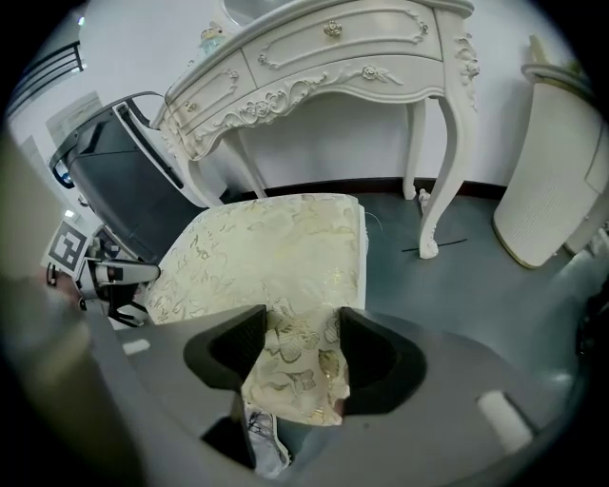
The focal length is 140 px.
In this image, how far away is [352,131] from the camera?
584 mm

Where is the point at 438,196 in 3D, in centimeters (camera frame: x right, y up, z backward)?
(36.6, 11.6, -31.8)

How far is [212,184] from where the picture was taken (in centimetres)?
75.9

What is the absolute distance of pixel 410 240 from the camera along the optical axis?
0.550 metres

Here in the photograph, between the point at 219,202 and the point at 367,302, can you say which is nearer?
the point at 367,302

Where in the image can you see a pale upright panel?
[548,172]

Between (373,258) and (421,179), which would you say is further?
(421,179)

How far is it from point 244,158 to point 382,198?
0.836m

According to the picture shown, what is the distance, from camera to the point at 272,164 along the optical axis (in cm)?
82.1

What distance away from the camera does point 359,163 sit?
27.65 inches

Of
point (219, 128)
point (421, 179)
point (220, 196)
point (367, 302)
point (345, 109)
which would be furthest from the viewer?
point (220, 196)

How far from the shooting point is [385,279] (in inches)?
19.19

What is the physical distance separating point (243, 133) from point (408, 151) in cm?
86.2

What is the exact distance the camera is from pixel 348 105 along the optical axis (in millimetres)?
490

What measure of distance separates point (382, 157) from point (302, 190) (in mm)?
519

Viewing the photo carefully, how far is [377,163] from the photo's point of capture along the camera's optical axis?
0.673m

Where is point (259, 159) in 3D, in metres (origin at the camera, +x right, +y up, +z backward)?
(-0.300, 0.485, -0.810)

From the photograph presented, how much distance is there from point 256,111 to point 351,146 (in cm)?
52.5
